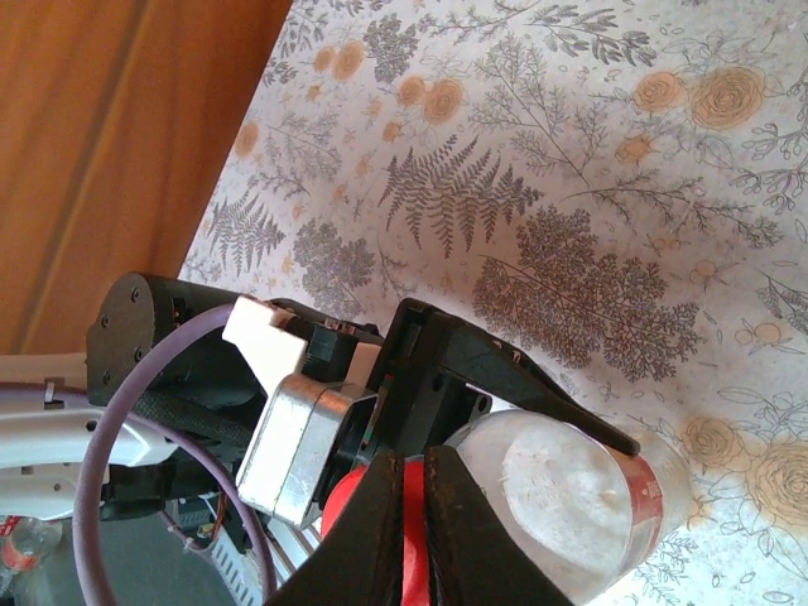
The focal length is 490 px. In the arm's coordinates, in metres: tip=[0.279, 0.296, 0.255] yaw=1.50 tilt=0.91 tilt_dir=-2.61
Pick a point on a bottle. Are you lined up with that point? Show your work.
Bottle: at (568, 505)
Where the gripper would land, going straight down: (590, 448)
Error right in the image ≈ -0.009 m
Error up in the image ≈ -0.020 m
Image right, in the arm's axes = (cos(yaw), sin(yaw)) = (cos(1.50), sin(1.50)) = (0.071, 0.997)
Image up, in the arm's axes = (-sin(yaw), cos(yaw)) = (-0.997, 0.071)
Move = error right × image right + error up × image up = -0.009 × (0.071, 0.997) + (-0.020) × (-0.997, 0.071) = (0.019, -0.010) m
New position = tip + move = (0.279, 0.296) + (0.019, -0.010) = (0.298, 0.286) m
Distance to move = √(0.019² + (-0.010)²) = 0.021 m
Lined up (within 0.02 m)? 0.021 ≥ 0.02, so no
